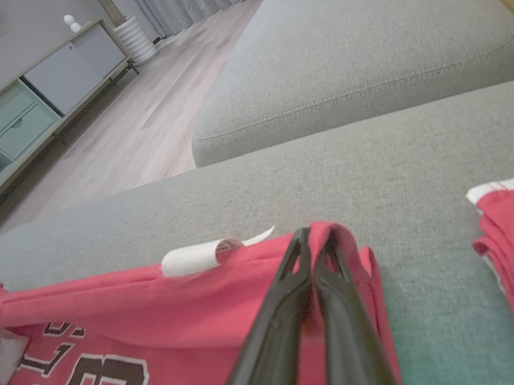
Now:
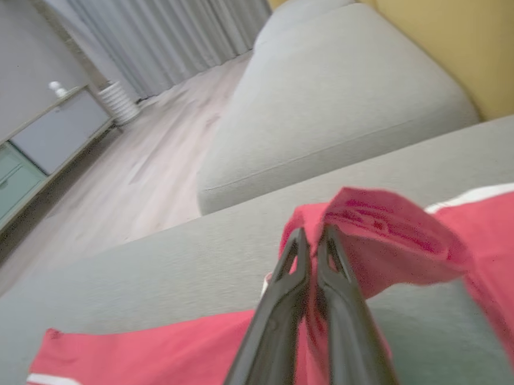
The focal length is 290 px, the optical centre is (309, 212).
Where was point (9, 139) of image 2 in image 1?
[22, 75]
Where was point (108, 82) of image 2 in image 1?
[124, 18]
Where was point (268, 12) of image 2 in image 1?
out of view
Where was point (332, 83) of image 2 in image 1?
[358, 14]
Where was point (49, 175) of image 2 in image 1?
[63, 116]
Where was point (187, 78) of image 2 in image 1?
[207, 15]
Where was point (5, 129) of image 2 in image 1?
[18, 65]
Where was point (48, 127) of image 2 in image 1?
[61, 64]
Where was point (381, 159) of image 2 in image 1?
[408, 112]
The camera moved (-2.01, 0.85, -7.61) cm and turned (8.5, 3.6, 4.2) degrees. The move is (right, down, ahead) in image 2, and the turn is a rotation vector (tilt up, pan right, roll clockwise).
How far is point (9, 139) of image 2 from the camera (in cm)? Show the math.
Same point in image 1: (22, 75)
Lens distortion: too large to triangulate
Depth by eye ~ 177.0 cm
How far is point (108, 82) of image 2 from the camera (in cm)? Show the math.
Same point in image 1: (124, 18)
Lens distortion: too large to triangulate
Depth by eye ~ 284.8 cm
